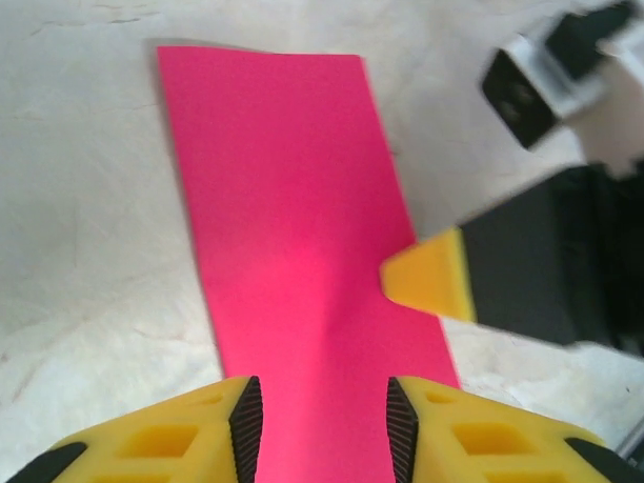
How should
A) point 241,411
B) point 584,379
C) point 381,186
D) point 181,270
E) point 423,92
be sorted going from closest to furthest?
1. point 241,411
2. point 181,270
3. point 381,186
4. point 423,92
5. point 584,379

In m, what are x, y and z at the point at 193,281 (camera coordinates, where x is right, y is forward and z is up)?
(-0.047, 0.149, -0.014)

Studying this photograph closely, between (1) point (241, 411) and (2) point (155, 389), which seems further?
(2) point (155, 389)

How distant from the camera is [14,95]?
118 millimetres

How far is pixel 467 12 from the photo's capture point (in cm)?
23.8

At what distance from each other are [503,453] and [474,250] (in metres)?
0.08

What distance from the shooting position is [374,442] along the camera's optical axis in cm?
18.7

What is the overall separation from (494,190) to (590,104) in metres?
0.10

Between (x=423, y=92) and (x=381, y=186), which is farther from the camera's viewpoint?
(x=423, y=92)

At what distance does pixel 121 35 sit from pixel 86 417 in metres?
0.12

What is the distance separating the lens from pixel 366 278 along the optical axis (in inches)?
7.37

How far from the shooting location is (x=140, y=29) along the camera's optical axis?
13.7 cm

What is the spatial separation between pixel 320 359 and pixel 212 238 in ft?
0.23

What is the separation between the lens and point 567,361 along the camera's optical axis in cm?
31.6

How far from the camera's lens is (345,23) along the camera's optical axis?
0.19m

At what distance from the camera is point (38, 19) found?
12.1 cm

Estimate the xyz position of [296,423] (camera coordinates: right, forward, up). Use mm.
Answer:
(-11, 170, -75)

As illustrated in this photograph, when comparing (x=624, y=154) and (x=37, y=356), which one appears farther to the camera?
(x=624, y=154)

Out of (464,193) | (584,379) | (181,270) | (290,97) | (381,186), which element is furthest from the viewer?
(584,379)

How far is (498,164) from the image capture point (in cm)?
25.7

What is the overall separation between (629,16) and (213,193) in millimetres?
167

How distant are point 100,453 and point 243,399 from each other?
2.5cm

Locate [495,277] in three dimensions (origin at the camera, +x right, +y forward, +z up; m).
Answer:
(0.060, 0.142, -0.012)
